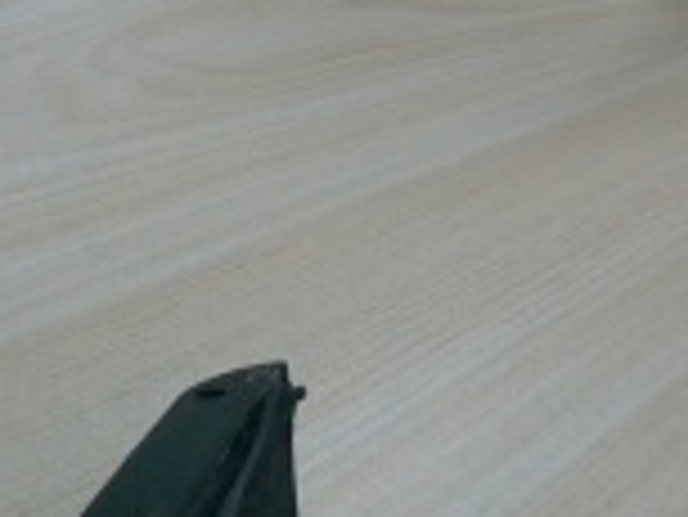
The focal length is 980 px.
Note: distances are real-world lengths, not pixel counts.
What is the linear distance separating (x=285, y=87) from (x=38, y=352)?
0.352ft

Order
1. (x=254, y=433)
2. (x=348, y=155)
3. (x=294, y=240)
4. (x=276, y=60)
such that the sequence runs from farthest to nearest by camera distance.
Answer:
(x=276, y=60), (x=348, y=155), (x=294, y=240), (x=254, y=433)

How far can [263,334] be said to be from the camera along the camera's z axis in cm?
20.1

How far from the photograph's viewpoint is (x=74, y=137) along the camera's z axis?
23.4 centimetres

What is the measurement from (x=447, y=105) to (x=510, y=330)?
0.08m

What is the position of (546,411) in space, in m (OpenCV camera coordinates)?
(0.043, 0.032, 0.201)

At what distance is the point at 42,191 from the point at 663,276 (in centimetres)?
14.6

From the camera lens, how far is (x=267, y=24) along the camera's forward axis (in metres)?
0.28

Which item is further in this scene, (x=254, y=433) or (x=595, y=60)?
(x=595, y=60)

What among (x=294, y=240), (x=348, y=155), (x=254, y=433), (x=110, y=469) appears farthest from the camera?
(x=348, y=155)

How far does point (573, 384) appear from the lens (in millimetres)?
208

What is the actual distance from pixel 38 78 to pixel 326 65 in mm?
74

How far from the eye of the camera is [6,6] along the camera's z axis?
0.870 ft

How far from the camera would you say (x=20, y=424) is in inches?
6.94

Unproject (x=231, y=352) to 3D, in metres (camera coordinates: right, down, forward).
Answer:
(-0.021, 0.019, 0.197)

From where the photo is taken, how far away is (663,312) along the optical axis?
23.1 cm

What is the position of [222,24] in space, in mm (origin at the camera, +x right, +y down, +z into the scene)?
(-31, -62, 280)

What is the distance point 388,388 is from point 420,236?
4.9 centimetres

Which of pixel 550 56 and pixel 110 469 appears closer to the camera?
pixel 110 469

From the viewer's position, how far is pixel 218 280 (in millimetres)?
210

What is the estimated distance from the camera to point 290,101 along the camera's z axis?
0.858 ft

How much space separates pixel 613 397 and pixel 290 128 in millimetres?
106

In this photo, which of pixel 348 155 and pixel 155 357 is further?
pixel 348 155
